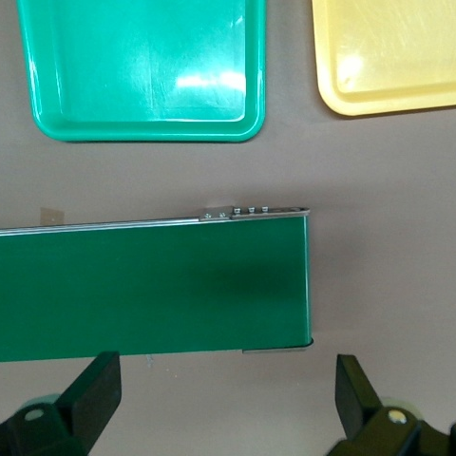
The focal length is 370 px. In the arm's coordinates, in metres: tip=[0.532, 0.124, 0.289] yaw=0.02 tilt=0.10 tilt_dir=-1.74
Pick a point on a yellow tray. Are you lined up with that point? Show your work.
Yellow tray: pixel (425, 94)
Spot straight below the gripper: (247, 240)
Gap right in the image ~ 0.194 m
Gap up in the image ~ 0.149 m
Image right, in the arm's axes = (cos(yaw), sin(yaw)) = (cos(0.02), sin(0.02)) = (1.000, 0.020)
Image up, in the arm's axes = (-sin(yaw), cos(yaw)) = (-0.020, 1.000)
Move = gap right * image right + gap up * image up = 0.194 * (1.000, 0.020) + 0.149 * (-0.020, 1.000) = (0.191, 0.153) m
Target = tip + move = (0.532, 0.124) + (0.191, 0.153) = (0.723, 0.277) m
Length of the move = sqrt(0.191**2 + 0.153**2) = 0.245 m
Lined up (within 0.02 m)? 0.245 >= 0.02, so no
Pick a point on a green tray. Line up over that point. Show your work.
Green tray: pixel (140, 123)
Spot straight below the gripper: (247, 240)
Gap right in the image ~ -0.122 m
Gap up in the image ~ 0.123 m
Image right, in the arm's axes = (cos(yaw), sin(yaw)) = (cos(0.02), sin(0.02)) = (1.000, 0.020)
Image up, in the arm's axes = (-sin(yaw), cos(yaw)) = (-0.020, 1.000)
Move = gap right * image right + gap up * image up = -0.122 * (1.000, 0.020) + 0.123 * (-0.020, 1.000) = (-0.124, 0.121) m
Target = tip + move = (0.532, 0.124) + (-0.124, 0.121) = (0.408, 0.245) m
Length of the move = sqrt((-0.124)**2 + 0.121**2) = 0.173 m
Already lined up (within 0.02 m)? 0.173 >= 0.02, so no
